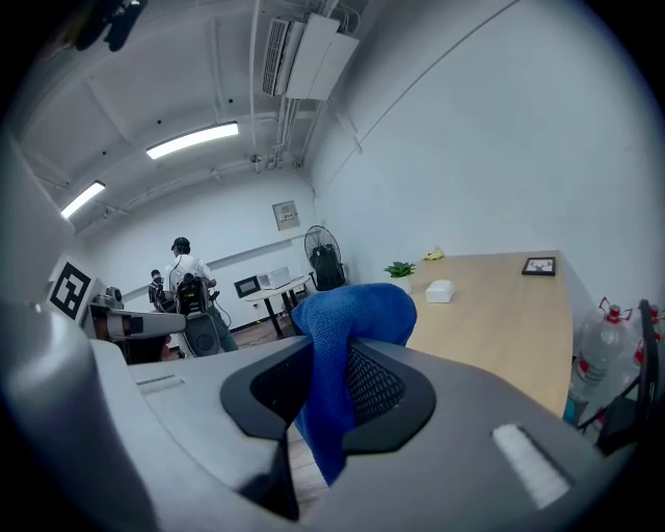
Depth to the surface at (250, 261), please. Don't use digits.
two hundred eighty-five centimetres
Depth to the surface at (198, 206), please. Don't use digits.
two hundred forty-two centimetres
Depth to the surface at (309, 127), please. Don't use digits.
two hundred twenty-three centimetres
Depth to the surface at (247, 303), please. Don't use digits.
two hundred eighty centimetres
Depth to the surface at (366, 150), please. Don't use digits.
one hundred fifty-one centimetres
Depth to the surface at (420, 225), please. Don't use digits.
one hundred twenty-six centimetres
